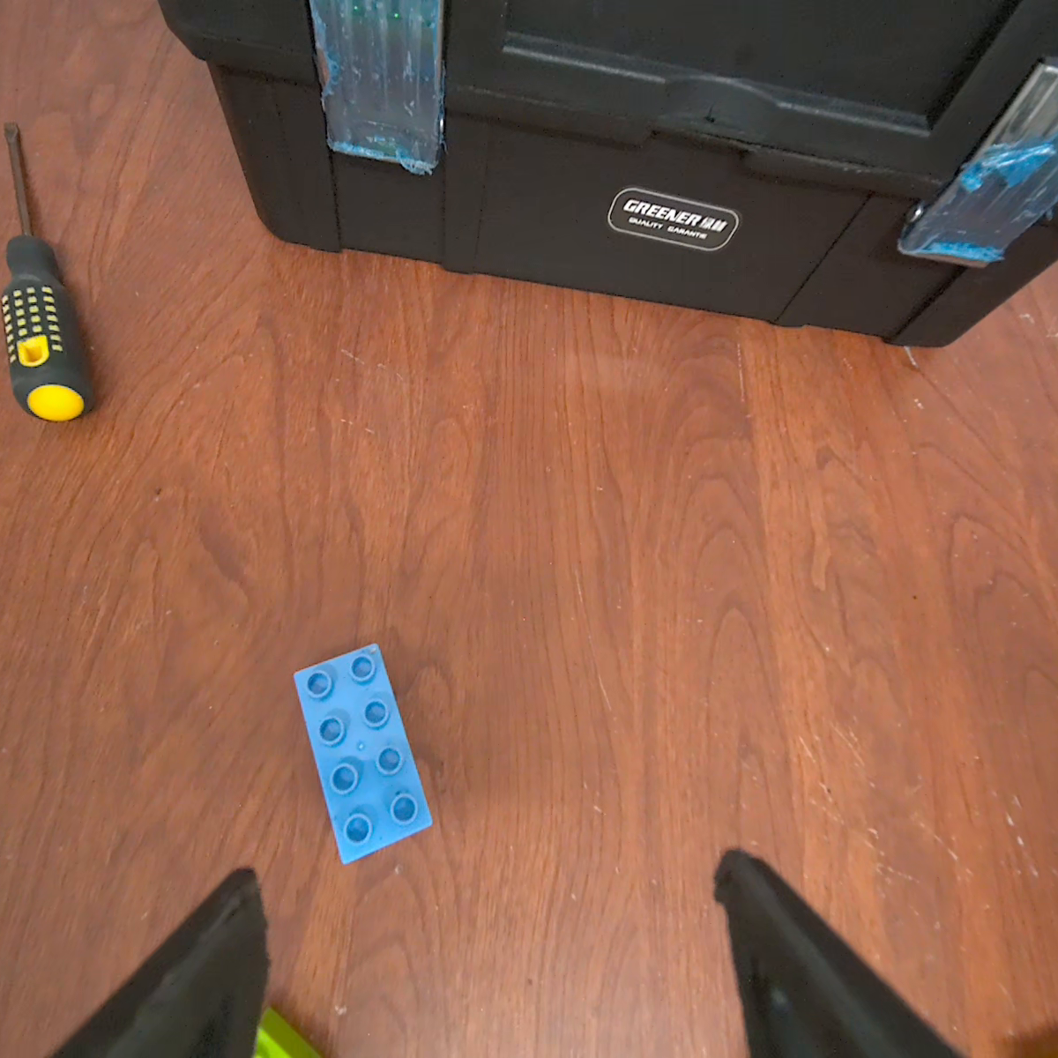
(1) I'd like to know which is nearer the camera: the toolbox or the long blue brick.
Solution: long blue brick
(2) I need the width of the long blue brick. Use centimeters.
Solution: 3.1
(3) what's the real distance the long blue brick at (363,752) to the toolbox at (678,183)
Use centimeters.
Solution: 24.4
